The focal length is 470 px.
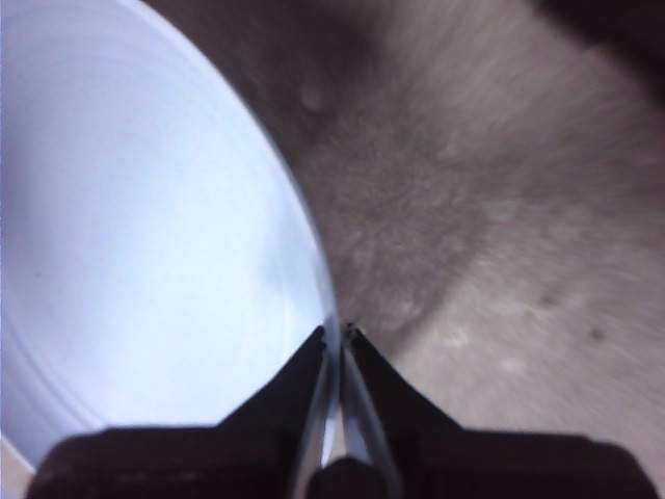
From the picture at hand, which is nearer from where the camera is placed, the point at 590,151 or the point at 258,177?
the point at 258,177

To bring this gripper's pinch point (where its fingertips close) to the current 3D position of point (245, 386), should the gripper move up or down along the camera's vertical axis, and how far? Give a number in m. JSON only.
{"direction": "down", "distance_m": 0.024}

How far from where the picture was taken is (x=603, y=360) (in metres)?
0.193

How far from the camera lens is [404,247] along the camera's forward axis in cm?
19.4

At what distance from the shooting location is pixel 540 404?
20.2 centimetres

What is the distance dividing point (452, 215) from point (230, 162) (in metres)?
0.090

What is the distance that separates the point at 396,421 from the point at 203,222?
10.6 cm

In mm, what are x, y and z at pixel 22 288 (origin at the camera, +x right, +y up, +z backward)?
(-134, -17, -198)

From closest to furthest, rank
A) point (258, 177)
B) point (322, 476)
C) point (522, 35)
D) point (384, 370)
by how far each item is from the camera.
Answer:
point (322, 476) < point (384, 370) < point (258, 177) < point (522, 35)

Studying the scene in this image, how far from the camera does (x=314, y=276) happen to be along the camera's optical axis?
14.0 cm

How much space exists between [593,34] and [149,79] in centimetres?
15.0

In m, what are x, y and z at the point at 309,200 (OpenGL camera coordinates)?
(-0.013, 0.020, -0.195)

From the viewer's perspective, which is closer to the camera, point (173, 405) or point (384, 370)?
point (384, 370)

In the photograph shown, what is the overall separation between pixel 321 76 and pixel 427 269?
0.088 metres

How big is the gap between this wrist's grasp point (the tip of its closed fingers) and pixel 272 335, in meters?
0.038

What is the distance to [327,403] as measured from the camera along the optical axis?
0.114m

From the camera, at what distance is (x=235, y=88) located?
0.613ft

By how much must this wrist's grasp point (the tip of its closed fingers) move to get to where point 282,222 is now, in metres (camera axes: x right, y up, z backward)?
(-0.019, 0.034, -0.015)

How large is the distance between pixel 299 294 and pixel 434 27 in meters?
0.108

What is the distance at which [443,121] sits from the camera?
0.588ft

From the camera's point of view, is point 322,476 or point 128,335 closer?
point 322,476

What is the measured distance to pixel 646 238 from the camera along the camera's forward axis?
179 millimetres

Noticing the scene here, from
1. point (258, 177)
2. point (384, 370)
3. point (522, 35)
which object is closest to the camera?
point (384, 370)

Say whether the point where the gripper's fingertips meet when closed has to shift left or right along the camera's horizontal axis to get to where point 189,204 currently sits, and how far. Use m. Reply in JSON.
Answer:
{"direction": "left", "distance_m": 0.052}

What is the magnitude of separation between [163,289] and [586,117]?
17.0 centimetres

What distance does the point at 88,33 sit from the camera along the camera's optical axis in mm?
146

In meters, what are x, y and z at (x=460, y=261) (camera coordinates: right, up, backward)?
(0.049, -0.006, -0.192)
